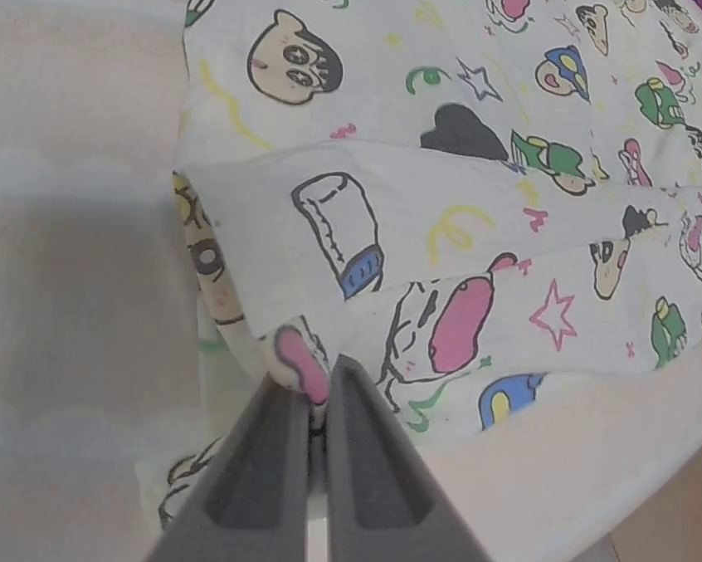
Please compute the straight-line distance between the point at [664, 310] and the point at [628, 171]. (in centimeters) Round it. 9 cm
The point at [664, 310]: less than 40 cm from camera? yes
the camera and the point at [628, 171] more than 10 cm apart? yes
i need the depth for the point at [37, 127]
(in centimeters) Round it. 11 cm
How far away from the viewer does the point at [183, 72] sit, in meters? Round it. 0.14 m
